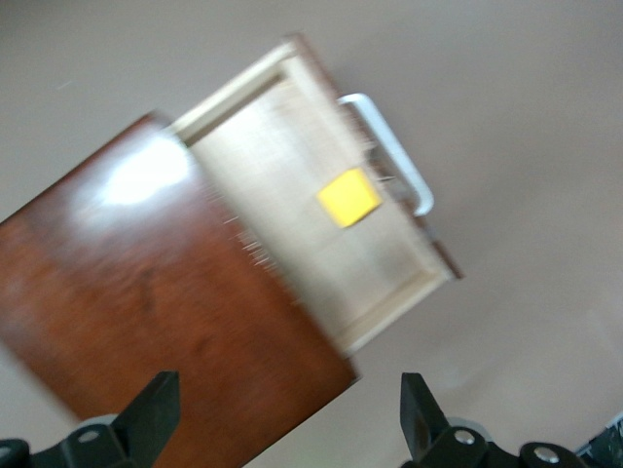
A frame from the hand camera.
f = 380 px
forward gripper travel left to the handle = 30.4 cm
gripper-frame in-plane fingertip move to the handle = 13.1 cm right; 10.7 cm up
